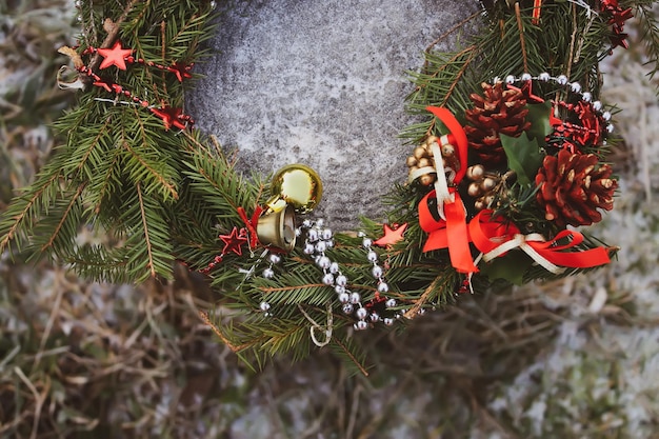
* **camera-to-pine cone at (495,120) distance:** 60.0 centimeters
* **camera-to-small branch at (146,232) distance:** 62.9 centimeters
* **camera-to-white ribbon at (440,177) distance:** 59.5 centimeters
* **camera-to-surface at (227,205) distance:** 64.9 centimeters
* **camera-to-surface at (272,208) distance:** 64.5 centimeters
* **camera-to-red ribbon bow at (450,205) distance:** 60.3 centimeters
